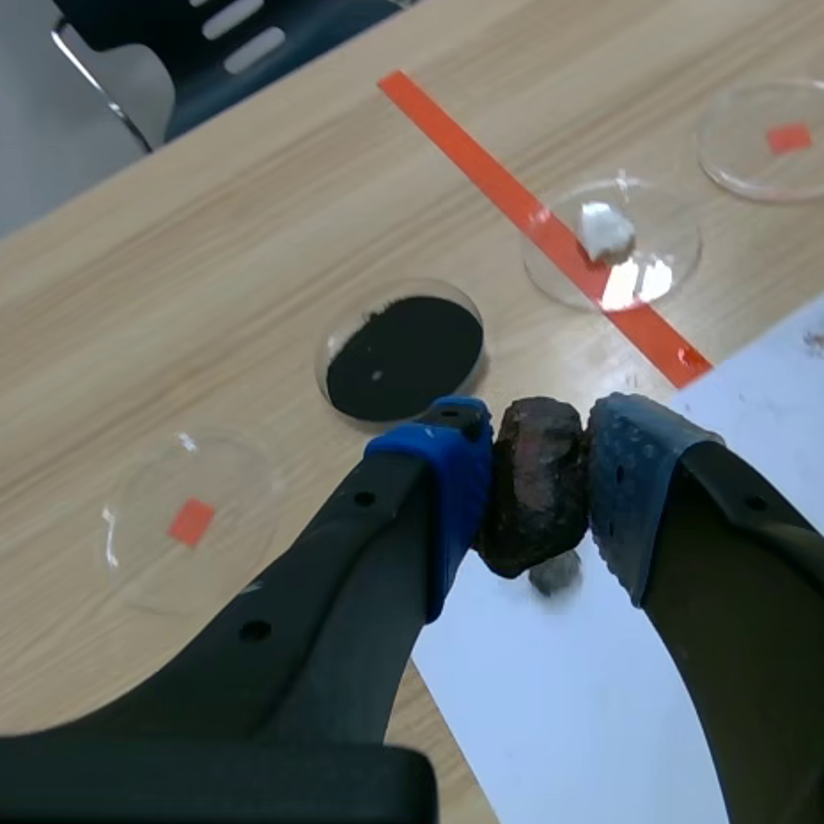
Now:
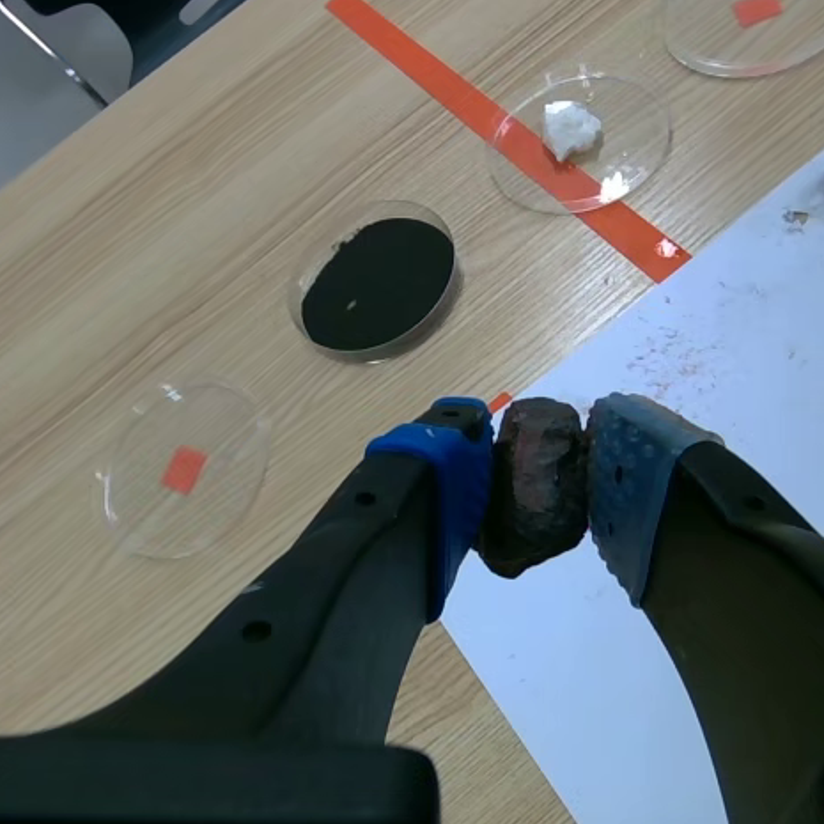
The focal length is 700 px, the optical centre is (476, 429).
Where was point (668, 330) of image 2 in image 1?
hidden
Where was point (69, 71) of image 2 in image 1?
[113, 106]
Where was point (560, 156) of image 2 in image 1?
[593, 255]
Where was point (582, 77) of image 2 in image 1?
[620, 181]
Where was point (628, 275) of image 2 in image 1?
[650, 377]
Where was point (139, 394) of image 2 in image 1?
[153, 439]
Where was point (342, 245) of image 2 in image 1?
[373, 316]
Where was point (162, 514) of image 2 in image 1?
[164, 565]
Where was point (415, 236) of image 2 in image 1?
[445, 315]
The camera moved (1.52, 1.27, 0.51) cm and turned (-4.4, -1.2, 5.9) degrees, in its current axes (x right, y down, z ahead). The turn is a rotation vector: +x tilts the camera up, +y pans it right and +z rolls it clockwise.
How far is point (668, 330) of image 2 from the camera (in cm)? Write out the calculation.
In image 1: hidden, so can't triangulate
Depth by eye ≈ 29.7 cm
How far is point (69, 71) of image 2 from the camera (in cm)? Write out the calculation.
In image 1: (113, 106)
Lens distortion: small
With the camera's turn undone = (113, 106) rotated by (4.4, 1.2, -5.9) degrees = (84, 83)
Shift in x = 84 − 69 = 15 px
Pixels from centre = 84 − 476 = -392 px
Depth = (focal length × move right − pixels from centre × move ahead) ÷ shift = (700 × 1.52 − (-392) × 0.51) ÷ 15 = (1064 − (-199.92)) ÷ 15 = 1263.92 ÷ 15 = 84.3 cm
